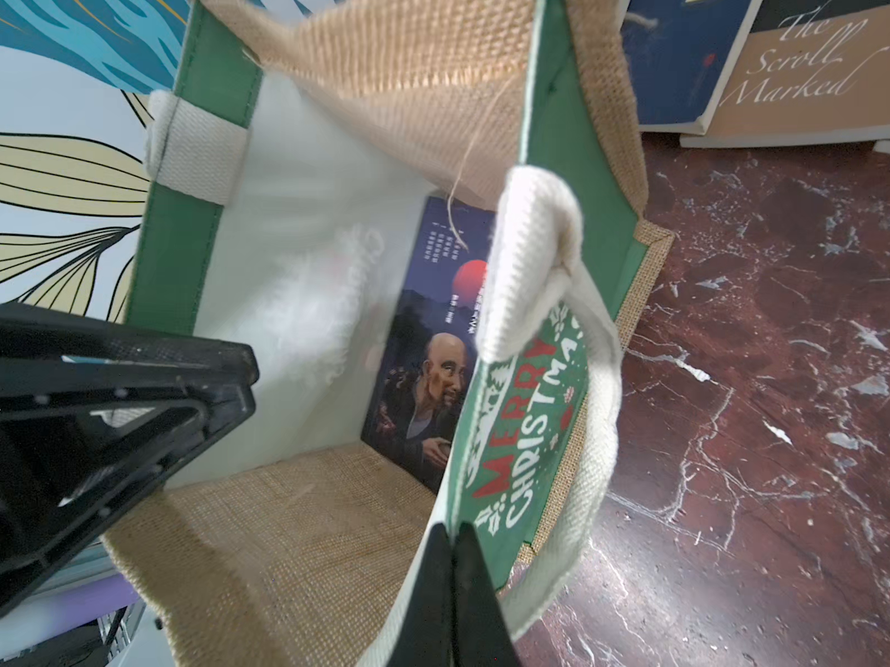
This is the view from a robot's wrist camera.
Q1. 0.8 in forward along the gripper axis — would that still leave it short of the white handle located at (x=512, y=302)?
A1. no

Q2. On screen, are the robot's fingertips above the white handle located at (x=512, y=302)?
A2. no

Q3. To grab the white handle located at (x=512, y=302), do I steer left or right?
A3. right

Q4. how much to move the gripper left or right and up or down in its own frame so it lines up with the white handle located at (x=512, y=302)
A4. right: 0.5 in / up: 2.3 in

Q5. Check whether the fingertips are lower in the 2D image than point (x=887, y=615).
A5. no

